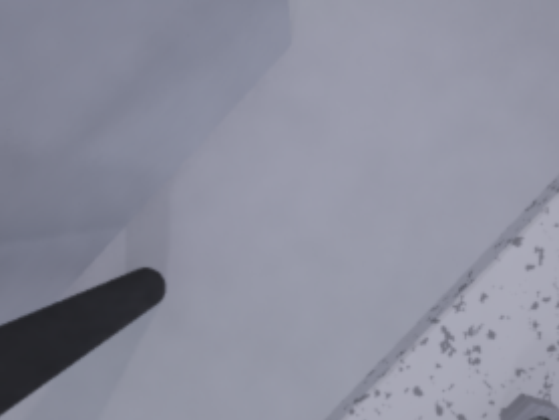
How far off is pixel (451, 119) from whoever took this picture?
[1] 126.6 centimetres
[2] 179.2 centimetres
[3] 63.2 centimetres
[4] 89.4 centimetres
[1]
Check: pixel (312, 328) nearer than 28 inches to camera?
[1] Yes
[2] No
[2]
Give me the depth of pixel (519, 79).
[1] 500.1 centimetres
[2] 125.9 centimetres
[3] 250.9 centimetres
[2]
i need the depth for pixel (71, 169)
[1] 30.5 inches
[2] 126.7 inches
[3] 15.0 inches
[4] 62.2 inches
[1]
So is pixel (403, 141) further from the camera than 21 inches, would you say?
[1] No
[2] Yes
[2]
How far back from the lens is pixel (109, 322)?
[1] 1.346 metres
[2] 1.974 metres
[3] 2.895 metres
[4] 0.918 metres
[4]
